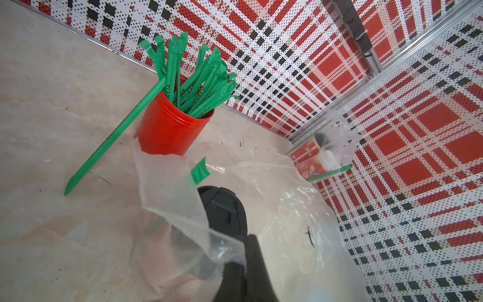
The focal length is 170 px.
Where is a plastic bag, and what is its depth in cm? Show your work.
Position in the image: (326, 153)
Endpoints: (311, 137), (346, 166)
Size in the image = √((346 - 311)² + (166 - 137)²) = 45 px
True size ≈ 15.7 cm
Distance from the camera = focal length × true size / size in the image = 170 × 15.7 / 45 = 59.3 cm
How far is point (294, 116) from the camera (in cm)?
84.0
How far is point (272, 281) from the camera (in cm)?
37.0
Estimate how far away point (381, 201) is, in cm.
60.8
